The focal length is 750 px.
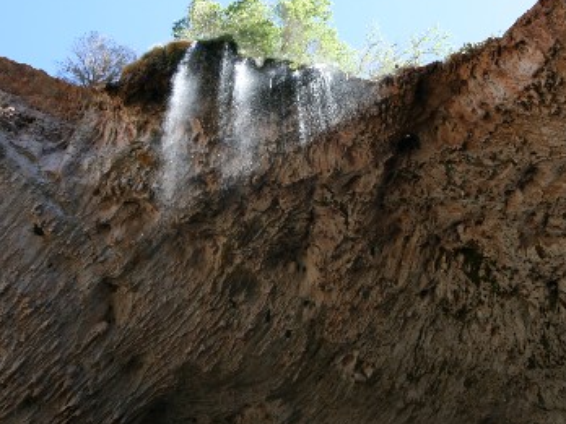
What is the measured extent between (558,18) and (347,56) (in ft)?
22.5

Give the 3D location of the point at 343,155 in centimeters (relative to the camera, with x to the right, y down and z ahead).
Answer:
(64, -60, 784)

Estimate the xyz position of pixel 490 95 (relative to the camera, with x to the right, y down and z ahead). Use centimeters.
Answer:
(203, -114, 721)

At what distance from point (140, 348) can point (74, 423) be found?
38.0 inches

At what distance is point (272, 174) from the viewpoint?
7.90m

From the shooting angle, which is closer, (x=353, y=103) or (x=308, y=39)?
(x=353, y=103)

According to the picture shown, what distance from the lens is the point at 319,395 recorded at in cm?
890

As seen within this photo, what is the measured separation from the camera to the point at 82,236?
797 cm

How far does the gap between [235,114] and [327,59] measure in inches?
210

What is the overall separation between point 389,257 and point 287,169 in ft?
5.36

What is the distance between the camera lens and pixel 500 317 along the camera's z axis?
28.4 feet

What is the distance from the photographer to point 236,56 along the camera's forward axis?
8.04 m

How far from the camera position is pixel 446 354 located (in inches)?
349

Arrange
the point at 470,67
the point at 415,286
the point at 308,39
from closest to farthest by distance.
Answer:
1. the point at 470,67
2. the point at 415,286
3. the point at 308,39

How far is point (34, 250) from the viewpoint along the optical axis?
7.83 m

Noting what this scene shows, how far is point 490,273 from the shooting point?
8.54 m

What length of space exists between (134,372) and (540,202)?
15.3ft

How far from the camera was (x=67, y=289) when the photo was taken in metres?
7.90

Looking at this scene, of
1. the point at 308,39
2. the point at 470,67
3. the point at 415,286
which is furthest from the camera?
the point at 308,39

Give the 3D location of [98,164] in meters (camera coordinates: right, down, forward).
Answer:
(-1.94, -0.50, 8.09)

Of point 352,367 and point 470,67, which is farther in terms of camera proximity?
point 352,367

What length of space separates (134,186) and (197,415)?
281 cm

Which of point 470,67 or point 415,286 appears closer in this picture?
point 470,67
